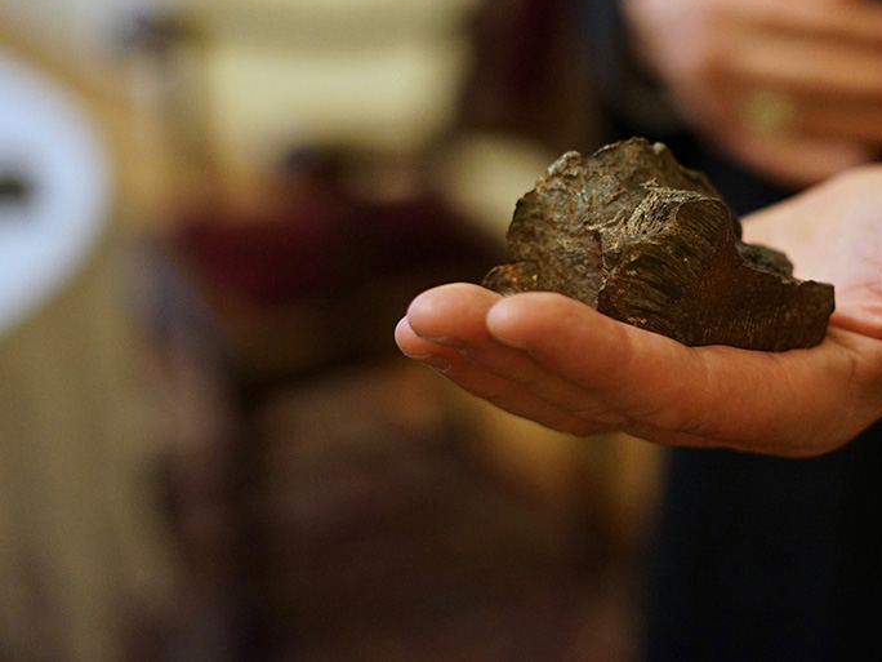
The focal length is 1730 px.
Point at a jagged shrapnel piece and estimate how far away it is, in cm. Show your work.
Location: (656, 254)
Edges: (520, 200), (827, 321)
Size in the image = sqrt((827 - 520)^2 + (321 - 200)^2) = 330 px
Physical size ≈ 8.5 cm
Depth = focal length * physical size / size in the image = 1730 * 8.5 / 330 = 44.6 cm
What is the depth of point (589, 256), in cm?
46.0
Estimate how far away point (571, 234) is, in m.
0.466
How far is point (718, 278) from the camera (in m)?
0.444
